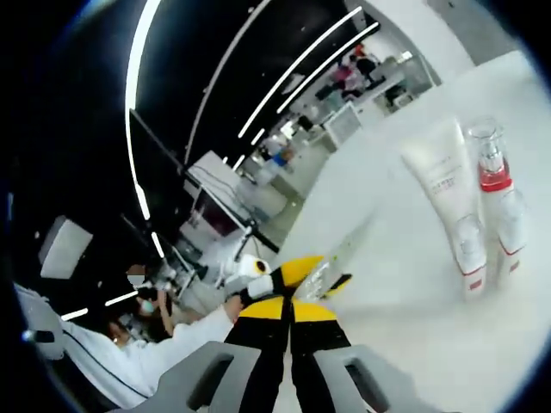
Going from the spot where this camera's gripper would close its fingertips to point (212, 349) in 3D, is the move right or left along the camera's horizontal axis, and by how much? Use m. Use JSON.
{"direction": "left", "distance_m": 0.039}

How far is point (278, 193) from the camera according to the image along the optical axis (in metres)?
3.607

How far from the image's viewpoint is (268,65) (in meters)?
2.727

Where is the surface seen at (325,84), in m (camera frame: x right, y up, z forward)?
(0.859, 2.920, 3.260)

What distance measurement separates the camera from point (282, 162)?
289.6 cm

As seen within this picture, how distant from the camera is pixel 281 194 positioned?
363.5 centimetres

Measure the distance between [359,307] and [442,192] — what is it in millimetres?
218

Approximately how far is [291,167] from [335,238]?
240.5 cm

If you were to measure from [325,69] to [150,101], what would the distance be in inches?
140.83

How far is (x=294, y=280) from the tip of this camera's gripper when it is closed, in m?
0.037

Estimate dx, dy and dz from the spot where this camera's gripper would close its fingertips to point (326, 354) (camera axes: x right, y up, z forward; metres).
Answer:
(0.003, 0.003, -0.075)

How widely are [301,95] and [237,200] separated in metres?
2.837

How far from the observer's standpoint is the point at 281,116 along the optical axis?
3.957m

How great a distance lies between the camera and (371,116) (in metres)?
1.804

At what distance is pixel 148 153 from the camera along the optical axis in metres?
2.385

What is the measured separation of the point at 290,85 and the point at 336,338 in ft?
14.827

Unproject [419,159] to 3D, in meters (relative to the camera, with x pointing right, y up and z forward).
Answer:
(0.337, 0.142, 0.361)

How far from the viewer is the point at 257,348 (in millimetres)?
56

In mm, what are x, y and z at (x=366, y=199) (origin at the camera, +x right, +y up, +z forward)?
(211, 43, 456)

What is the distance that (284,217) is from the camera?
3.334 meters

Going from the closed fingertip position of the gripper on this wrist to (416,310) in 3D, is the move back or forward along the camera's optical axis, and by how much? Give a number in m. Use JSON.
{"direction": "forward", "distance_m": 0.041}

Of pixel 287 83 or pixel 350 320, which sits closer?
pixel 350 320

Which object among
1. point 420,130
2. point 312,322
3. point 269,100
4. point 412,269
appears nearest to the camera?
point 312,322

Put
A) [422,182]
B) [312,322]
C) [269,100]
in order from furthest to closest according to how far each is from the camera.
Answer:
[269,100], [422,182], [312,322]

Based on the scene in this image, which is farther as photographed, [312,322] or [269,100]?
[269,100]

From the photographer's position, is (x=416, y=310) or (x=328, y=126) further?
(x=328, y=126)

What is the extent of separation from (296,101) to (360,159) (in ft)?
12.665
